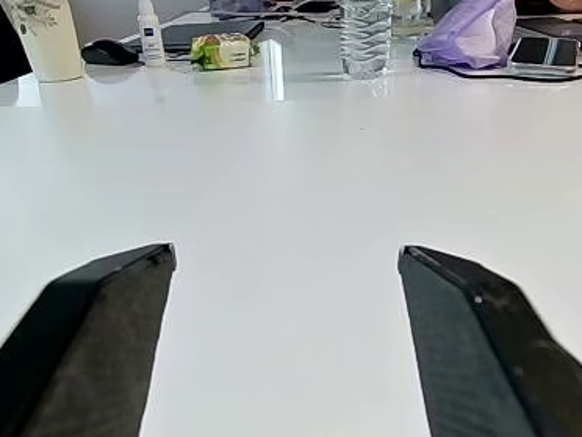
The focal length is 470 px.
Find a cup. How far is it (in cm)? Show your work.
Position in the image: (44, 22)
Edge pixels: (16, 28), (70, 15)
Apparent size = sqrt((70 - 16)^2 + (28 - 15)^2) = 56 px
True size: about 7.5 cm
Depth = focal length * true size / apparent size = 470 * 7.5 / 56 = 62.9 cm
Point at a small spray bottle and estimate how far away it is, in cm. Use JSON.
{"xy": [152, 24], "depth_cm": 74.2}
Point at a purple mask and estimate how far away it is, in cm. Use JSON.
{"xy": [470, 30], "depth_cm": 62.6}
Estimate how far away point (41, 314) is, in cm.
6.7
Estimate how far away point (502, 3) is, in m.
0.617
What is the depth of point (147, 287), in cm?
8.8
